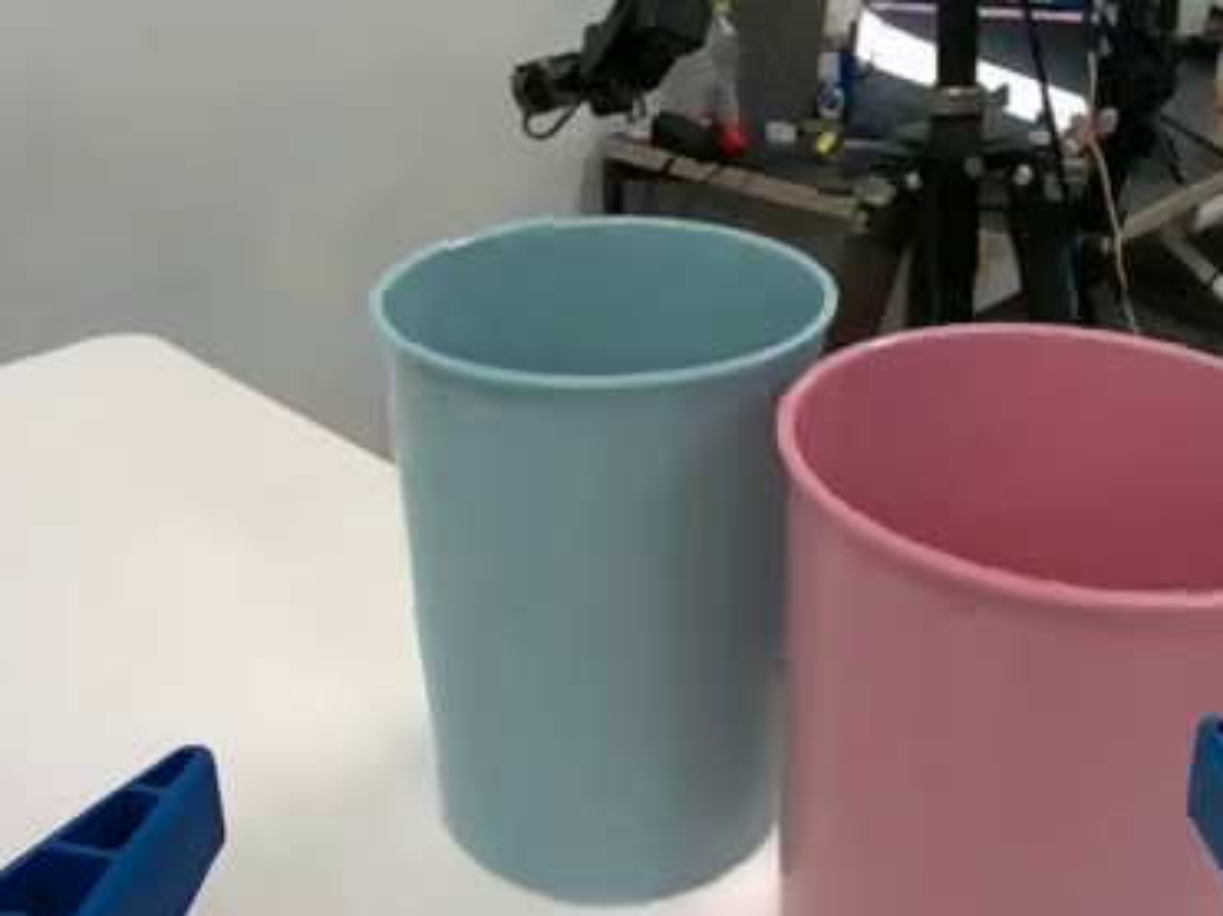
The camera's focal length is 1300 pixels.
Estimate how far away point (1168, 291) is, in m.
2.37
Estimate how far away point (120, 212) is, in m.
1.50
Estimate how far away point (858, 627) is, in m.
0.33
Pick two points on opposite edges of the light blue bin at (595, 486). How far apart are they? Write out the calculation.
Physical span ≈ 26.7 cm
Edges: (603, 222), (603, 901)
Apparent span = 901 − 222 = 679 px
